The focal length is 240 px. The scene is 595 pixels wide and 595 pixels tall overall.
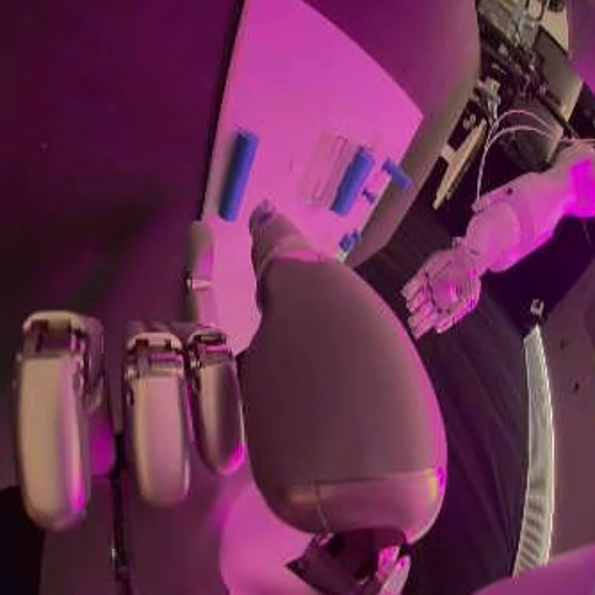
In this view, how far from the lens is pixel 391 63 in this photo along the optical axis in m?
0.205

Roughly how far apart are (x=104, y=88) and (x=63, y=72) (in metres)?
0.019

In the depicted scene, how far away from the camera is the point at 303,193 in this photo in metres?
0.237

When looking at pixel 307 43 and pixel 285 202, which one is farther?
pixel 285 202

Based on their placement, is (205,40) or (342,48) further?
(342,48)

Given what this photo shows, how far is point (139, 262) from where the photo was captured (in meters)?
0.138

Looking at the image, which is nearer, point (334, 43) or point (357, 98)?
point (334, 43)

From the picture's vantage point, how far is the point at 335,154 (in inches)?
8.48

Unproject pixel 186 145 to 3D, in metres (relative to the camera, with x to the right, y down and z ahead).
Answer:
(-0.060, -0.070, 0.115)

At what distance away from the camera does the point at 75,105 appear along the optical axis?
0.188 ft

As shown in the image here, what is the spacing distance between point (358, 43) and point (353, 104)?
0.050 metres

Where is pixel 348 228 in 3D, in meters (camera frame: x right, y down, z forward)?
(0.087, -0.092, 0.400)

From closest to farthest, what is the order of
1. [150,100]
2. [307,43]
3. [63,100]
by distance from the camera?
[63,100], [150,100], [307,43]

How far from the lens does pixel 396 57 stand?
207 millimetres

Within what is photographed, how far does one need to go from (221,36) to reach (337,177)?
0.552 ft

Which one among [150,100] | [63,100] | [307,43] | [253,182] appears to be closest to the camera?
[63,100]

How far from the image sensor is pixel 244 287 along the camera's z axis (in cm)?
26.9

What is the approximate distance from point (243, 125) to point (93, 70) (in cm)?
9.3

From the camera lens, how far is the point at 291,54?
12.6 centimetres

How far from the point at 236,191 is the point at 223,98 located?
4.9 cm

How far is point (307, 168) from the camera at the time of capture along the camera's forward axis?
21.6 cm

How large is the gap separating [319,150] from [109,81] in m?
0.182

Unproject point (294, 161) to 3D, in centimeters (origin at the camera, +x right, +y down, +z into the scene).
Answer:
(0.0, -9.4, 19.7)
